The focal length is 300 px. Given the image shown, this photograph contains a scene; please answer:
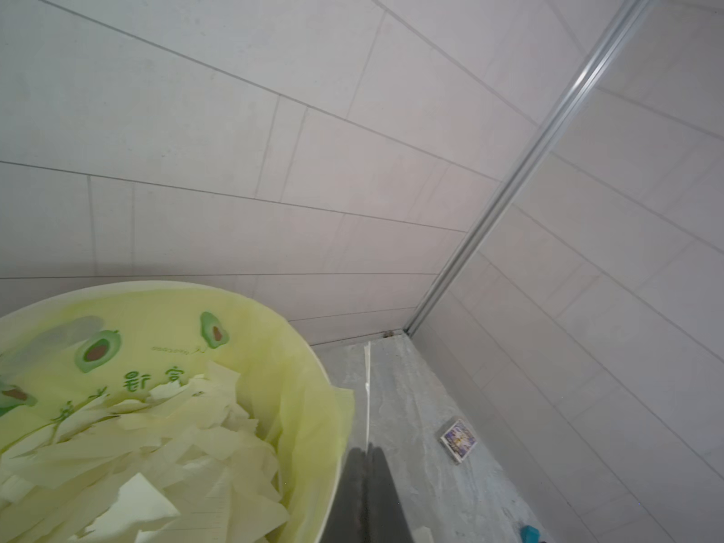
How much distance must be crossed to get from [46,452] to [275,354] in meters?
0.20

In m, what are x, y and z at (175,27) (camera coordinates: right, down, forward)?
(-0.166, -0.204, 0.283)

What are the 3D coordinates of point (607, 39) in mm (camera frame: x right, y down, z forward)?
(436, -384, 548)

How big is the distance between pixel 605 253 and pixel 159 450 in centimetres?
73.8

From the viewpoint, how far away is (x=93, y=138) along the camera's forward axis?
303 millimetres

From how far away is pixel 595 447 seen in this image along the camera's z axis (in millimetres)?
578

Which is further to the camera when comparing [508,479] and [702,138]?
[508,479]

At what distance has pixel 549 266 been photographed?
0.64 meters

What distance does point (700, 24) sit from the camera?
482 mm

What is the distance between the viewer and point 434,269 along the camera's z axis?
0.79 metres

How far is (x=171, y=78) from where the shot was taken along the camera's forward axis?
30.4 centimetres

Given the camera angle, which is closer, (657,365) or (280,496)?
(280,496)

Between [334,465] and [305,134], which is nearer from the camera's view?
[334,465]

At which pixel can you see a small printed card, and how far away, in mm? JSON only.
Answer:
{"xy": [459, 440], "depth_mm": 661}

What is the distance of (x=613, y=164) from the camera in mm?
560

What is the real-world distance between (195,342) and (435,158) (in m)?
0.45

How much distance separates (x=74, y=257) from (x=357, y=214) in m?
0.38

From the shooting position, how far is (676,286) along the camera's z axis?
49.7 centimetres
